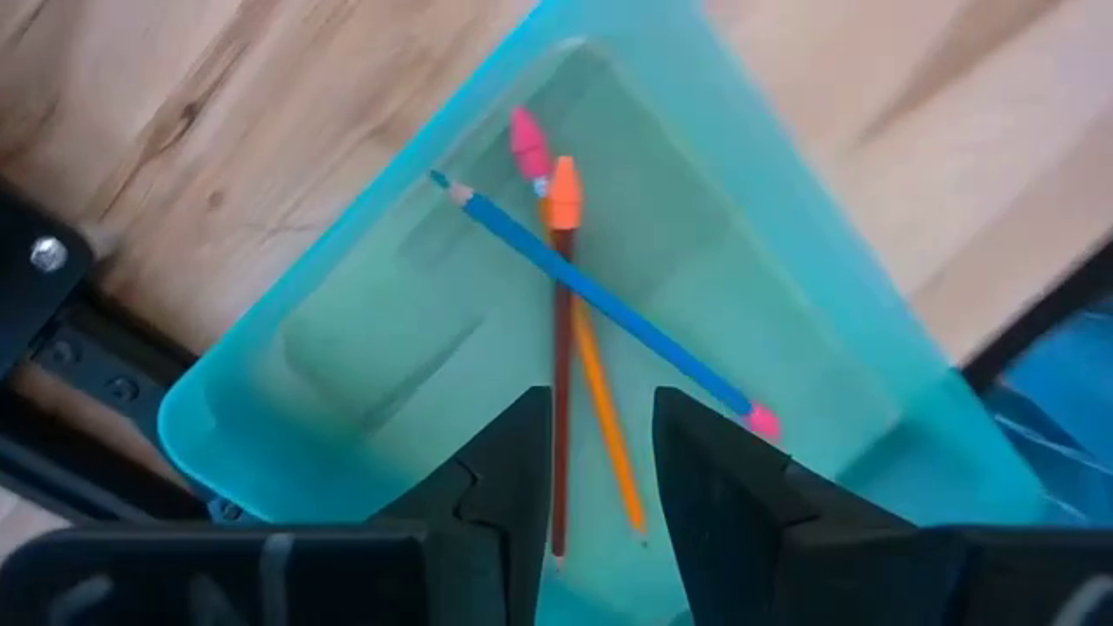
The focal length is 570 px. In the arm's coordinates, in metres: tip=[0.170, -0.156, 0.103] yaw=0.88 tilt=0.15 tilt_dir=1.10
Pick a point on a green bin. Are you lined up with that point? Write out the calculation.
Green bin: pixel (348, 348)
Where the gripper would land: (543, 276)
Gap right in the picture: about -0.077 m
Gap up in the picture: about -0.029 m
Picture right, in the arm's axes = (cos(yaw), sin(yaw)) = (cos(0.88), sin(0.88)) = (0.637, 0.771)
Picture up, in the arm's axes = (-sin(yaw), cos(yaw)) = (-0.771, 0.637)
Move = gap right * picture right + gap up * picture up = -0.077 * (0.637, 0.771) + (-0.029) * (-0.771, 0.637) = (-0.027, -0.078) m
Target = tip + move = (0.170, -0.156) + (-0.027, -0.078) = (0.143, -0.234) m
Distance to move = sqrt((-0.027)^2 + (-0.078)^2) = 0.083 m
Lined up (within 0.02 m)? 0.083 >= 0.02, so no
